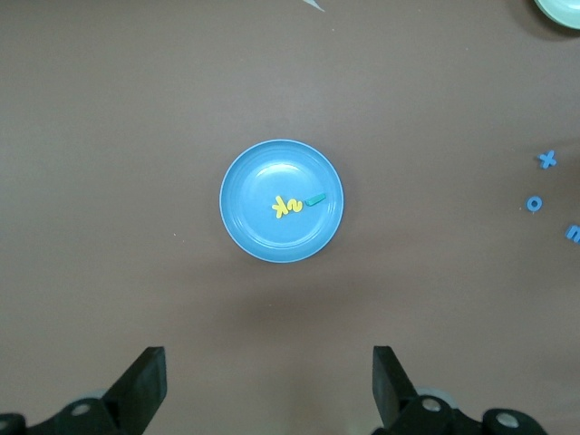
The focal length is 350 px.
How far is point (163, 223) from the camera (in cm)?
58.6
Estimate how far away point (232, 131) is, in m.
0.566
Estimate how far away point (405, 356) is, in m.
0.626
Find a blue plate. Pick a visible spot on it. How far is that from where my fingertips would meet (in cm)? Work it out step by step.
Where the fingertips would meet: at (270, 354), depth: about 16.4 cm
Blue plate: at (276, 228), depth: about 58.2 cm
Ahead = object depth - fingertip depth = 58.2 - 16.4 = 41.8 cm
Right of the fingertips: about -1.6 cm
Down from the fingertips: about -5.0 cm
Straight-line distance = sqrt(ahead^2 + right^2 + down^2) = sqrt(41.8^2 + (-1.6)^2 + (-5.0)^2) = 42.1 cm
